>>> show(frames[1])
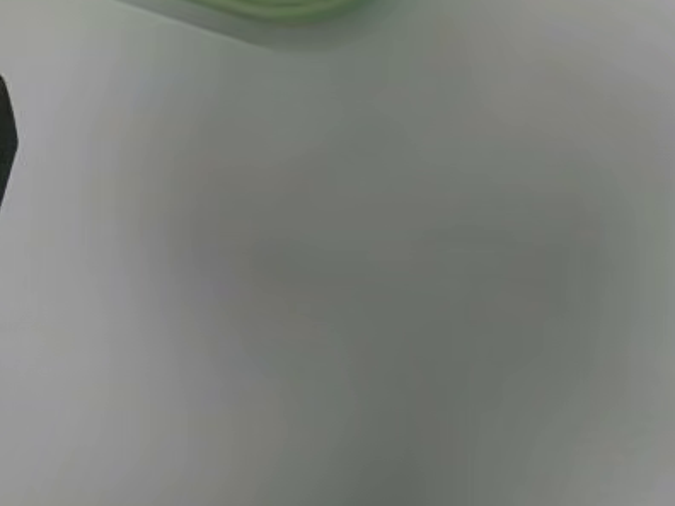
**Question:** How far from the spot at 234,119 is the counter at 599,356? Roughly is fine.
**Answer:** 0.11 meters

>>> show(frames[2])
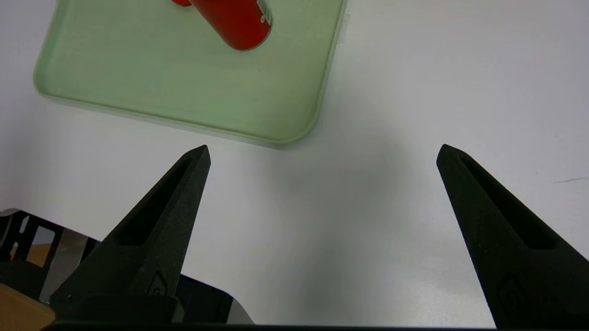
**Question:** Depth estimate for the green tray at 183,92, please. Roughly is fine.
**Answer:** 0.32 meters

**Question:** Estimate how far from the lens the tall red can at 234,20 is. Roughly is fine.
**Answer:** 0.26 meters

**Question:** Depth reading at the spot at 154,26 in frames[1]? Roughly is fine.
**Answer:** 0.29 meters

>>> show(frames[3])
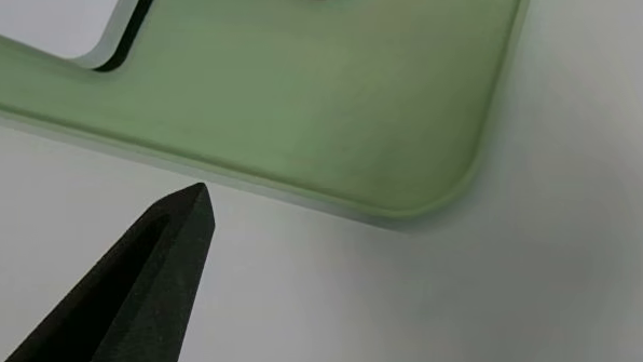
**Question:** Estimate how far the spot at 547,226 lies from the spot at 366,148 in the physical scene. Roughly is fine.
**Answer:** 0.08 meters

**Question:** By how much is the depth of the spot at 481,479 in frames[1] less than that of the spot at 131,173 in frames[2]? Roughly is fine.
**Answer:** 0.07 meters

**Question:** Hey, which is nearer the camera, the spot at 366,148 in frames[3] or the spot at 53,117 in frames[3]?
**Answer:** the spot at 366,148 in frames[3]

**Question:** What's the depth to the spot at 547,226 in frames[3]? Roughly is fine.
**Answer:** 0.26 meters

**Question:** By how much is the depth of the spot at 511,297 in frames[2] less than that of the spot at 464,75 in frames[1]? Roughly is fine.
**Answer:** 0.20 meters

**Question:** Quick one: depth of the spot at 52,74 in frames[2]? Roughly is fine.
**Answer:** 0.38 meters

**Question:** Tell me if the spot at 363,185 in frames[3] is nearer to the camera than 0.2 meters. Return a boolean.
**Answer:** false

